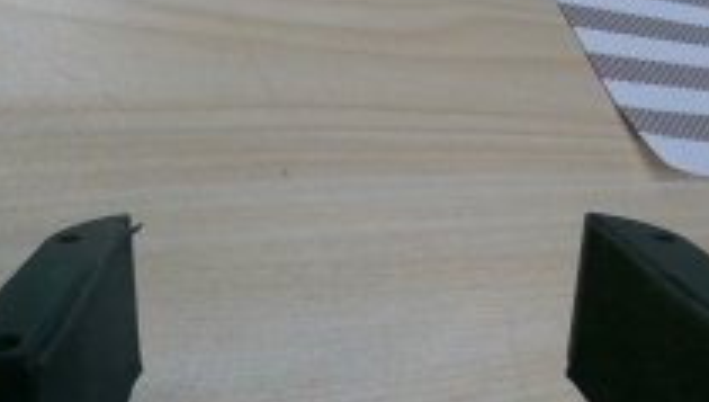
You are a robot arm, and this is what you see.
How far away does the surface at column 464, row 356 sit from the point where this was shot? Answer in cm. approximately 15.5cm
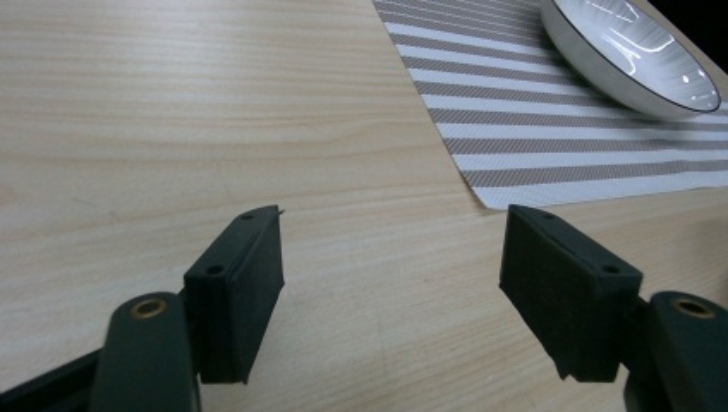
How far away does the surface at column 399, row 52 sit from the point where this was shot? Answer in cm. approximately 23.8cm
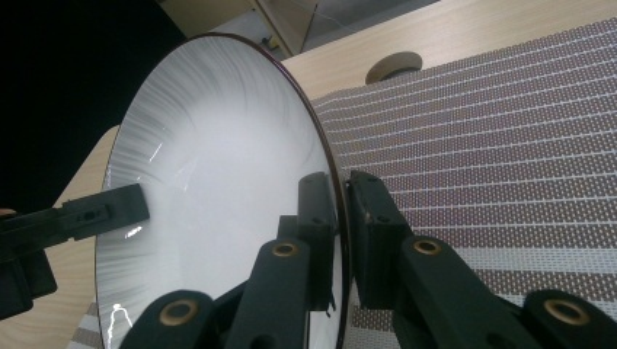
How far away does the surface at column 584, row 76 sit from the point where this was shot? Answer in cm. approximately 18.8cm
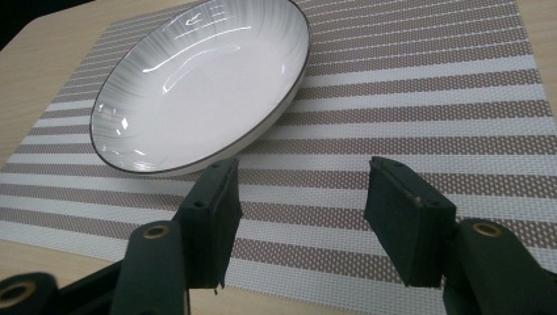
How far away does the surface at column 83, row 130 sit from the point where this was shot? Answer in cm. approximately 27.9cm
